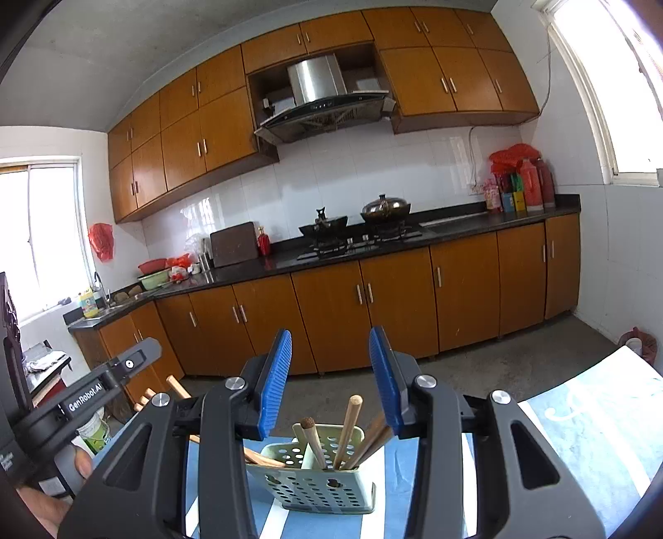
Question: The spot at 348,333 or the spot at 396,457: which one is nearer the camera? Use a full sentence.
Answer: Between the spot at 348,333 and the spot at 396,457, the lens is nearest to the spot at 396,457.

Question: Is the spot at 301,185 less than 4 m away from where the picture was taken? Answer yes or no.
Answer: Yes.

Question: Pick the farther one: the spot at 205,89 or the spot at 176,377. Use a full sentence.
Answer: Checking the spot at 205,89 against the spot at 176,377, the farther from the camera turns out to be the spot at 176,377.

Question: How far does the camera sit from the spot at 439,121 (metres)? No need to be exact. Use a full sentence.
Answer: Along the camera's viewing axis, the spot at 439,121 is 1.4 m out.

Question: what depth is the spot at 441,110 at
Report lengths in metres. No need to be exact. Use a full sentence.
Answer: From where the picture was taken, the spot at 441,110 is about 1.3 m away.

